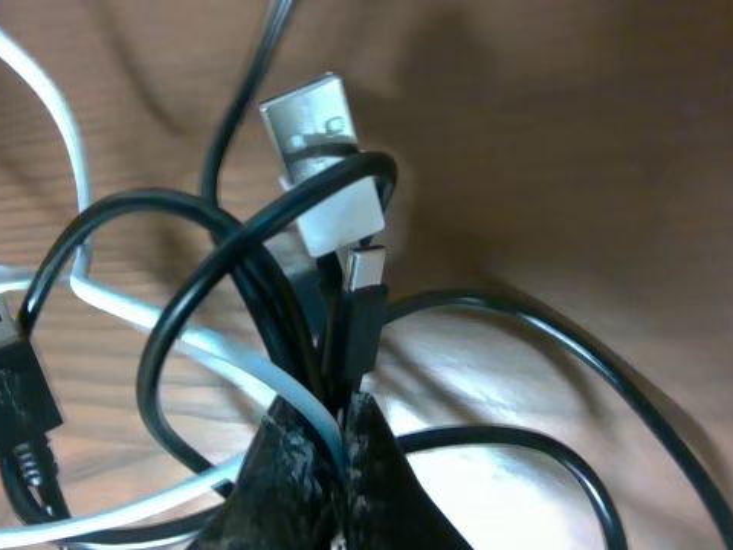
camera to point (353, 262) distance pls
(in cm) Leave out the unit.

9.3

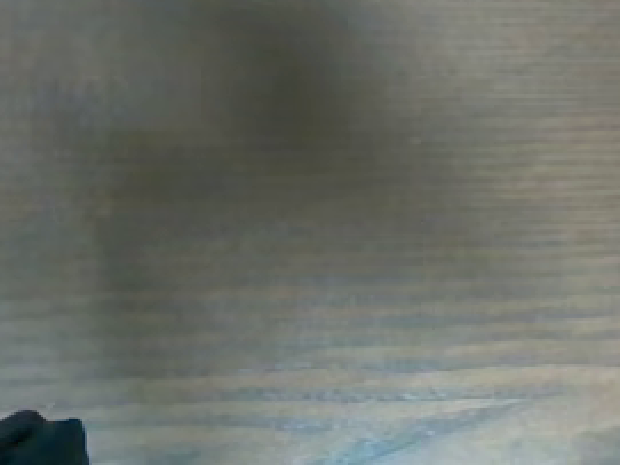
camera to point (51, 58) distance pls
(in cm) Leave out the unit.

26.8

